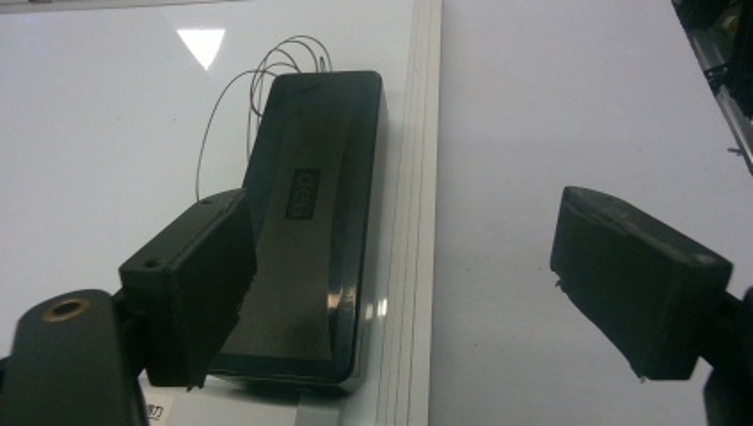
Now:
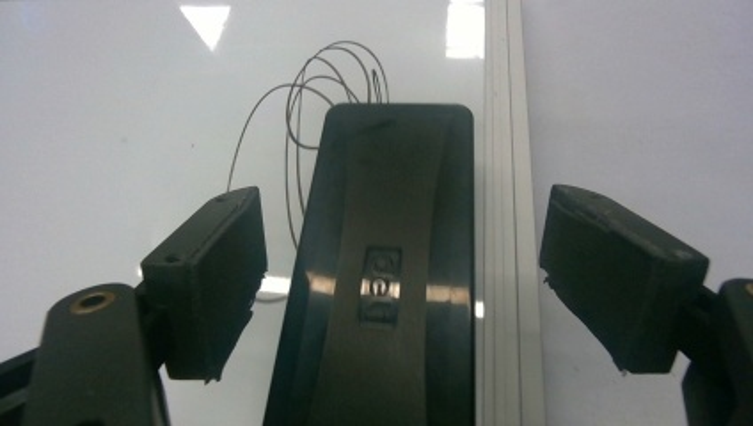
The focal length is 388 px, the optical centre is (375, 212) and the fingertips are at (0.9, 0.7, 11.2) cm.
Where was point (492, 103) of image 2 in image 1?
[413, 78]
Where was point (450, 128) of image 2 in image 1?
[364, 87]
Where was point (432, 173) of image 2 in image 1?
[347, 118]
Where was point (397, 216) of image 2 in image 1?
[319, 149]
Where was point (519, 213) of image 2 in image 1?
[425, 172]
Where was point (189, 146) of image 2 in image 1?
[171, 120]
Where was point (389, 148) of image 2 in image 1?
[318, 103]
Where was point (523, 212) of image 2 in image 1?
[427, 172]
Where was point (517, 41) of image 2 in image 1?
[436, 30]
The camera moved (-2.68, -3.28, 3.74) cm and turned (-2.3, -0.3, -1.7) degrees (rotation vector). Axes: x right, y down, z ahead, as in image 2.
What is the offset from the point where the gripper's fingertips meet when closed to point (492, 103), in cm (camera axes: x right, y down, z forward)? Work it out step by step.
Same point in image 1: (413, 78)
Lens distortion: small
Without the rotation = (413, 78) rotated by (2.3, 0.3, 1.7) degrees = (420, 61)
Shift in x = 420 - 492 = -72 px
Pixels from centre = 420 - 375 = 45 px
Depth = (focal length · move right - pixels from centre · move ahead) / shift = (388 · (-2.68) - 45 · 3.74) / (-72) = (-1039.84 - 168.3) / (-72) = -1208.14 / (-72) = 16.8 cm
Right of the camera = (x - centre x) · depth / focal length = (492 - 375) · 16.8 / 388 = 5.1 cm
Down from the camera = (y - centre y) · depth / focal length = (103 - 212) · 16.8 / 388 = -4.7 cm
From the fingertips = (right, down, depth) - fingertips = (5.1, -4.7, 16.8) - (0.9, 0.7, 11.2) = (4.2, -5.4, 5.6) cm
If I closed now, would that point be between the fingertips? no
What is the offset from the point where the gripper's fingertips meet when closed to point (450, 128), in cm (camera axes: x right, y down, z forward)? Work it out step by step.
Same point in image 1: (364, 87)
Lens distortion: small
Without the rotation = (364, 87) rotated by (2.3, 0.3, 1.7) degrees = (370, 69)
Shift in x = 370 - 450 = -80 px
Pixels from centre = 370 - 375 = -5 px
Depth = (focal length · move right - pixels from centre · move ahead) / shift = (388 · (-2.68) - (-5) · 3.74) / (-80) = (-1039.84 - (-18.7)) / (-80) = -1021.14 / (-80) = 12.8 cm
Right of the camera = (x - centre x) · depth / focal length = (450 - 375) · 12.8 / 388 = 2.5 cm
Down from the camera = (y - centre y) · depth / focal length = (128 - 212) · 12.8 / 388 = -2.8 cm
From the fingertips = (right, down, depth) - fingertips = (2.5, -2.8, 12.8) - (0.9, 0.7, 11.2) = (1.6, -3.5, 1.6) cm
If I closed now, would that point be between the fingertips? no
